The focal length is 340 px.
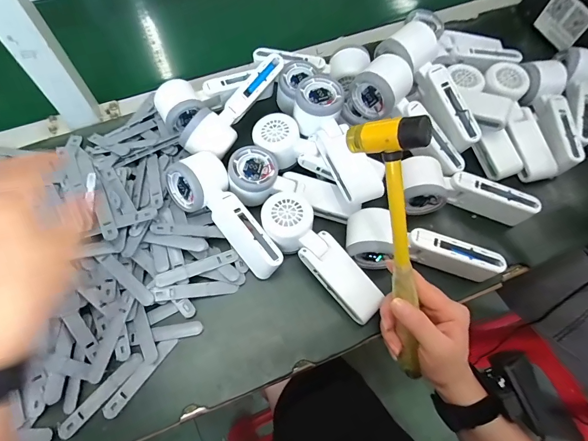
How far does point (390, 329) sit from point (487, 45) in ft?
1.52

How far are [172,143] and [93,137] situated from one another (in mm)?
121

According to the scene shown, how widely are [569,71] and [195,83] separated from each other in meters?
0.52

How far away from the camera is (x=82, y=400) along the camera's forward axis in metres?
0.32

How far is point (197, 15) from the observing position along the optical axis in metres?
0.68

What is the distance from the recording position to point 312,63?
490 millimetres

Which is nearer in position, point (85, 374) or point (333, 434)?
point (85, 374)

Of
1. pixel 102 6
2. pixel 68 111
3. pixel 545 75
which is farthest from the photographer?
pixel 102 6

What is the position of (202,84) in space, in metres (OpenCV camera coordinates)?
(-0.124, -0.183, 0.460)

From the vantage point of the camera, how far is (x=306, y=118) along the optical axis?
42.3cm

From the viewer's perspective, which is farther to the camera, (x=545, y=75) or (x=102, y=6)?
(x=102, y=6)

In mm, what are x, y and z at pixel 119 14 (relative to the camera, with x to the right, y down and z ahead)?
(-345, -406, 668)

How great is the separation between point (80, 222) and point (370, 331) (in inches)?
13.32

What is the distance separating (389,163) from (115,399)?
0.34m

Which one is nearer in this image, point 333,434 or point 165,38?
point 333,434

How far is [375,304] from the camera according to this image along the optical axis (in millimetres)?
364

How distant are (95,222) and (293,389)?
1.141ft

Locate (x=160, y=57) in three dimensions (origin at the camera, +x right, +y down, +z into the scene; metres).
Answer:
(-0.286, -0.347, 0.723)

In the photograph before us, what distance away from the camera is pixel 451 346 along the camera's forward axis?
1.023ft

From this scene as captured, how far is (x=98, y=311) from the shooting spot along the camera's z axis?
35.3 cm

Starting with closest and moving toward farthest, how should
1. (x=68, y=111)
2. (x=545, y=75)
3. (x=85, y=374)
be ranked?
1. (x=85, y=374)
2. (x=68, y=111)
3. (x=545, y=75)

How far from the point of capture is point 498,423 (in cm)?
32.6

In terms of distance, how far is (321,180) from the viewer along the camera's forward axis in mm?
439
